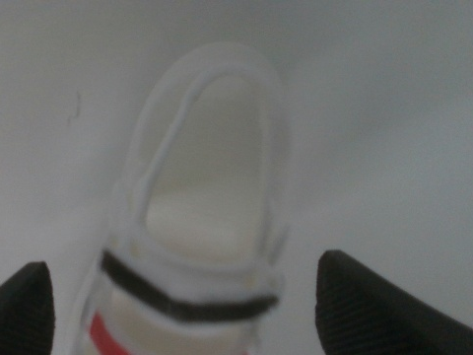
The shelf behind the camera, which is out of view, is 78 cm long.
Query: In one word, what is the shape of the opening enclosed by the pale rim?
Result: Oval
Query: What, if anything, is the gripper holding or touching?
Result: The gripper does not appear to be holding or touching anything.
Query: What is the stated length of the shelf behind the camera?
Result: 78 cm
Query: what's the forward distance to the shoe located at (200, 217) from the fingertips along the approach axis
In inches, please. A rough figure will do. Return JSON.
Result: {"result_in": 1}
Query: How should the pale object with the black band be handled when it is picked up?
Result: It should be grasped gently by its sides so that it is not crushed.
